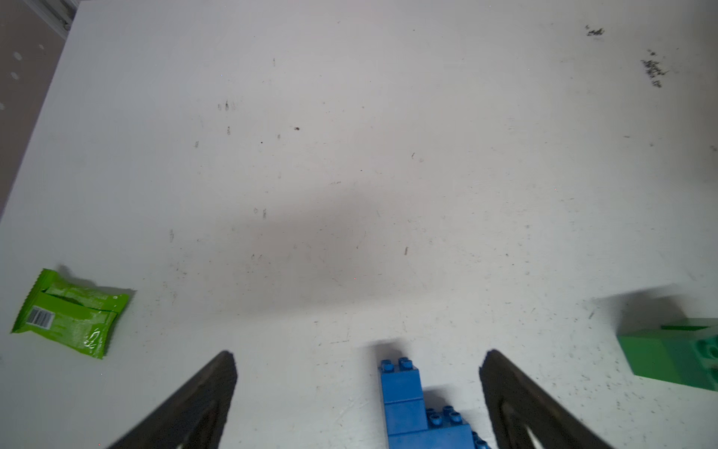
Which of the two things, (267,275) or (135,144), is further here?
(135,144)

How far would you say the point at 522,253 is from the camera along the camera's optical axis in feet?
0.875

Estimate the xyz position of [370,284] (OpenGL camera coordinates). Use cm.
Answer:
(1.4, -6.2, -25.4)

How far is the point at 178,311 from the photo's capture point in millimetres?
244

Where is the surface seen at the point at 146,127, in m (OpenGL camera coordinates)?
(-0.261, 0.106, -0.312)

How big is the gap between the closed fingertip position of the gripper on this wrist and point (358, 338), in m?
0.153

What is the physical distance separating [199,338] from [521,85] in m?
0.473

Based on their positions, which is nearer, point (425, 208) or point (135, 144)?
point (425, 208)

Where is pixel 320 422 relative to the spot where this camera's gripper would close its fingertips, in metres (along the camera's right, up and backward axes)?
(-0.031, -0.113, -0.121)

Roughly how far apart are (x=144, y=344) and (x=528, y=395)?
0.302 metres

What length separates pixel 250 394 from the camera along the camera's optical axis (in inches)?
8.76

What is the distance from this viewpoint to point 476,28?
1.233ft

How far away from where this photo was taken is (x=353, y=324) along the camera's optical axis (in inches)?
9.53

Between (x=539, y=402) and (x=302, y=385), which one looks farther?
(x=302, y=385)

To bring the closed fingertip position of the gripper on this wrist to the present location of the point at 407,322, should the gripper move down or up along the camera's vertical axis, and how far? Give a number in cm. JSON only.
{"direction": "down", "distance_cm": 4.2}

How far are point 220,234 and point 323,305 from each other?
13.1cm

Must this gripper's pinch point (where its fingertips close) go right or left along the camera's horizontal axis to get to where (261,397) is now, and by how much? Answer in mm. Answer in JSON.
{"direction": "left", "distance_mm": 84}

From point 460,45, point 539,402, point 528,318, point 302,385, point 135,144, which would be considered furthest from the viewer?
point 460,45

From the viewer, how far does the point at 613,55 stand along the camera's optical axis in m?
0.362

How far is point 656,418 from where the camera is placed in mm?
221

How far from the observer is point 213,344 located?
235 mm

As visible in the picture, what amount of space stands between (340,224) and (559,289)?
0.762 ft

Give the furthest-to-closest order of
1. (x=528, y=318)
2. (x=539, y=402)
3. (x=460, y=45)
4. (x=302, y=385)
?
(x=460, y=45) > (x=528, y=318) > (x=302, y=385) > (x=539, y=402)

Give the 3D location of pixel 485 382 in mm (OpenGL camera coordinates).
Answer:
(48, -57, -94)

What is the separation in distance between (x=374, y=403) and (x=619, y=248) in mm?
297

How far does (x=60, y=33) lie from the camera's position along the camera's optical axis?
0.409 m

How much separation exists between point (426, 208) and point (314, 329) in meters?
0.166
